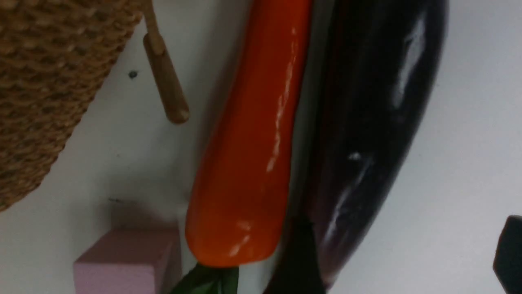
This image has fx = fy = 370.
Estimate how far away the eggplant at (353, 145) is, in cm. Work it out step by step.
Real size ≈ 3.6 cm
Endpoints: (315, 136), (404, 159)
Size in pixels = sqrt((404 - 315)^2 + (159 - 136)^2) = 92 px
Distance from the camera = focal length * real size / size in pixels = 370 * 3.6 / 92 = 14.5 cm
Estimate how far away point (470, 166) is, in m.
0.168
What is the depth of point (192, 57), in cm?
17.1
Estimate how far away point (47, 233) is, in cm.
19.1
